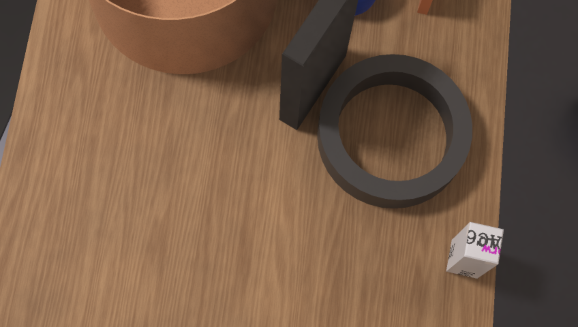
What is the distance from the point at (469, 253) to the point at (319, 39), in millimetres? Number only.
156
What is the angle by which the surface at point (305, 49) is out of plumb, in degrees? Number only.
90
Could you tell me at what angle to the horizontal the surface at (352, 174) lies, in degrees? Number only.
0
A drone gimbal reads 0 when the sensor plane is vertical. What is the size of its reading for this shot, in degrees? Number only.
74
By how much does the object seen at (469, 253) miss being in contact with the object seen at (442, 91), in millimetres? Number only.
31
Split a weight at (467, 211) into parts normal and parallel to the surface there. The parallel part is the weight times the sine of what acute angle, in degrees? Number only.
0
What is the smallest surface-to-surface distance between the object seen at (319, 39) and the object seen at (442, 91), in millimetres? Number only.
6
